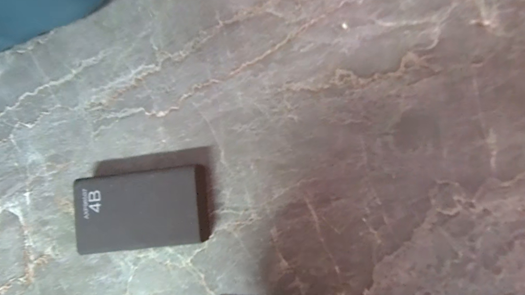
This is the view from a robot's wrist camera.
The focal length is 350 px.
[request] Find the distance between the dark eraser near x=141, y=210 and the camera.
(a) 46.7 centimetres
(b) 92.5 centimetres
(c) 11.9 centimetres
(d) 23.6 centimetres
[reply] c
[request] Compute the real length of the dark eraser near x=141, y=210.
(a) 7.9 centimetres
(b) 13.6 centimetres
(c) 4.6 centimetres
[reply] c
